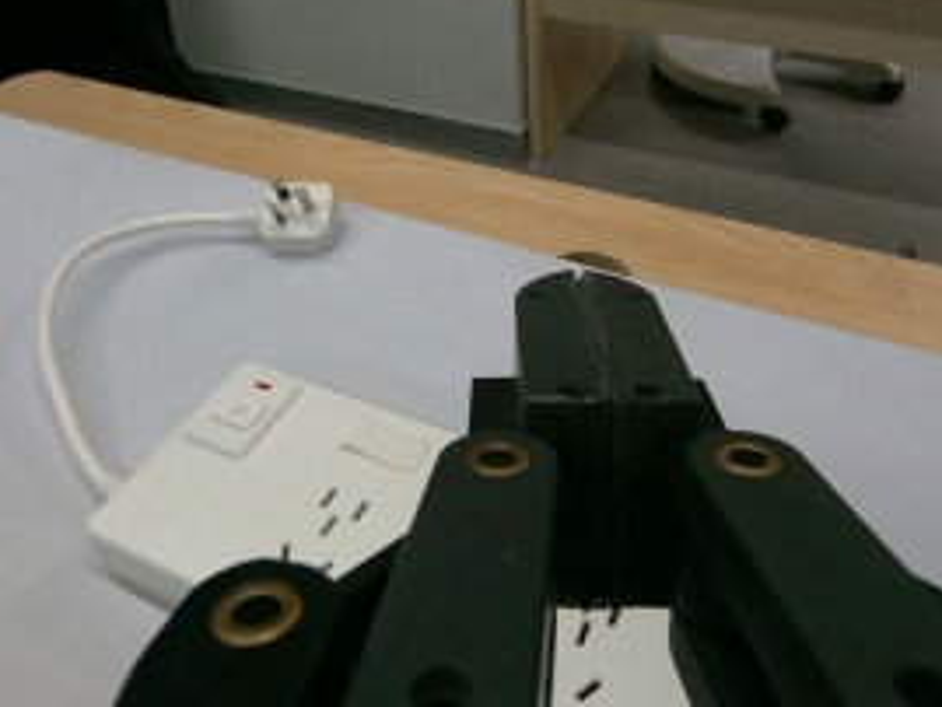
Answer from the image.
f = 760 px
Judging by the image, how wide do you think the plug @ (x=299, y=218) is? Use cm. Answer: roughly 4 centimetres
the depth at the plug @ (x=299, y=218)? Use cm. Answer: That's 39 centimetres.
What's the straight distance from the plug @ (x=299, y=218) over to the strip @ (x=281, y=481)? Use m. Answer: Around 0.17 metres, point to point.
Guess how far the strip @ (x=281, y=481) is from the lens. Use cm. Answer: Close to 26 centimetres.
